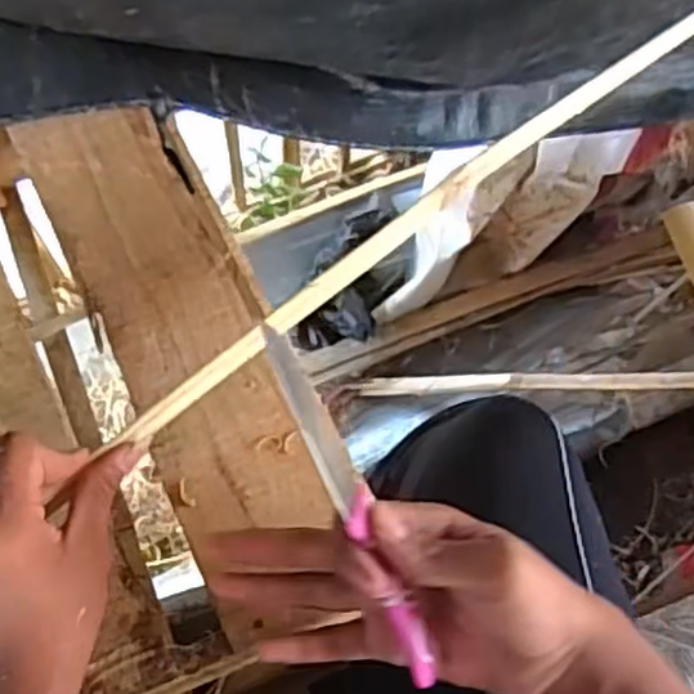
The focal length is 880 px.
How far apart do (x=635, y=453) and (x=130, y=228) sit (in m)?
0.808

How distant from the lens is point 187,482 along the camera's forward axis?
477 mm

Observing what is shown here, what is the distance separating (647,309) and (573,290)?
11.6 cm

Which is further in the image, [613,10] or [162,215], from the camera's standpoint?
[613,10]

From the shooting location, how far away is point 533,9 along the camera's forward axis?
612mm

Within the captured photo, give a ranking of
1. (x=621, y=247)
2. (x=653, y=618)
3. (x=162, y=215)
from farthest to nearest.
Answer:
(x=621, y=247) > (x=653, y=618) > (x=162, y=215)

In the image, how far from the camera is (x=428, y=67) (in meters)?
0.642

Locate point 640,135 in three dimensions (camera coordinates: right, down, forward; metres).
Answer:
(0.310, -0.215, 0.984)

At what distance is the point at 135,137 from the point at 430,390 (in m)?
0.688

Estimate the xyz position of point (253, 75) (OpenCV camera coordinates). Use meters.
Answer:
(-0.069, -0.192, 0.689)

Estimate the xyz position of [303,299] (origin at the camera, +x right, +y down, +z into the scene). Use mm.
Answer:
(-23, -22, 467)

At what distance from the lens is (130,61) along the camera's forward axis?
59.3 centimetres

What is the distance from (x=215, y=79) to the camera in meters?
0.658

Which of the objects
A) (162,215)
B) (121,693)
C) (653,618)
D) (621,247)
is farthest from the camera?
(621,247)

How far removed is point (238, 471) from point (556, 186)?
65.5 cm

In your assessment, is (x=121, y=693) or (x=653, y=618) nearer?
(x=121, y=693)

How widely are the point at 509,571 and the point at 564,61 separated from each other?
556mm

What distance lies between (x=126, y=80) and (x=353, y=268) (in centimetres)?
21.3

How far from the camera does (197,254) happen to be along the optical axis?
54.5cm

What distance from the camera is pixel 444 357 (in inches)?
51.30

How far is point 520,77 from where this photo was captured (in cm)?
79.8

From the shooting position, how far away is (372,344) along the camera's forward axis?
1.223 m
